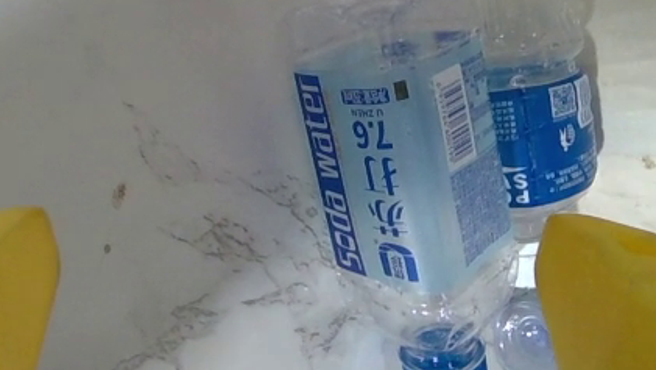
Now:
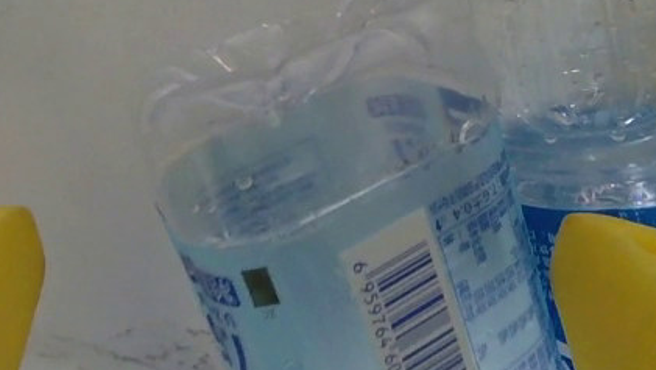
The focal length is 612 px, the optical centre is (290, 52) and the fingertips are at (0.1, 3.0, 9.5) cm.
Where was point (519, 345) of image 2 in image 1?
[489, 140]
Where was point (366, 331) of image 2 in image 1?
[440, 116]
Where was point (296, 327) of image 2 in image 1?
[414, 110]
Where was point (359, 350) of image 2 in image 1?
[437, 124]
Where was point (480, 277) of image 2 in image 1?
[477, 101]
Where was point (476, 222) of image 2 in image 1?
[476, 75]
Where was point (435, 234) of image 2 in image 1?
[462, 77]
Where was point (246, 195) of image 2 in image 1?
[384, 55]
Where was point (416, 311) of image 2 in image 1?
[456, 111]
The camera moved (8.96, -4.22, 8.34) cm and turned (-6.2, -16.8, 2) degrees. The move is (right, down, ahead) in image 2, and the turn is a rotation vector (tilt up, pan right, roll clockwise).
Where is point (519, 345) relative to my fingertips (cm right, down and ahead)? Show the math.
Match in image 1: (489, 140)
Lens distortion: small
Corrected for the turn = (489, 140) rotated by (6.2, 16.8, -2) degrees = (715, 70)
Shift in y = 70 − 345 = -275 px
Pixels from centre = 70 − 52 = 18 px
Depth = (focal length × move down − pixels from centre × move ahead) / shift = (612 × (-4.22) − 18 × 8.34) / (-275) = (-2582.64 − 150.12) / (-275) = -2732.76 / (-275) = 9.9 cm
Right of the camera = (x − centre x) × depth / focal length = (519 − 290) × 9.9 / 612 = 3.7 cm
Down from the camera = (y − centre y) × depth / focal length = (345 − 52) × 9.9 / 612 = 4.7 cm
Offset = (right, down, depth) − fingertips = (3.7, 4.7, 9.9) − (0.1, 3.0, 9.5) = (3.6, 1.7, 0.4) cm
Would the fingertips close on that exact spot? no
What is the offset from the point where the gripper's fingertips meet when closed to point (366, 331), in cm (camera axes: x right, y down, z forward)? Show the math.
Match in image 1: (440, 116)
Lens distortion: small
Corrected for the turn = (440, 116) rotated by (6.2, 16.8, -2) degrees = (651, 44)
Shift in y = 44 − 331 = -287 px
Pixels from centre = 44 − 52 = -8 px
Depth = (focal length × move down − pixels from centre × move ahead) / shift = (612 × (-4.22) − (-8) × 8.34) / (-287) = (-2582.64 − (-66.72)) / (-287) = -2515.92 / (-287) = 8.8 cm
Right of the camera = (x − centre x) × depth / focal length = (366 − 290) × 8.8 / 612 = 1.1 cm
Down from the camera = (y − centre y) × depth / focal length = (331 − 52) × 8.8 / 612 = 4.0 cm
Offset = (right, down, depth) − fingertips = (1.1, 4.0, 8.8) − (0.1, 3.0, 9.5) = (1.0, 1.0, -0.7) cm
Would the fingertips close on that exact spot? yes
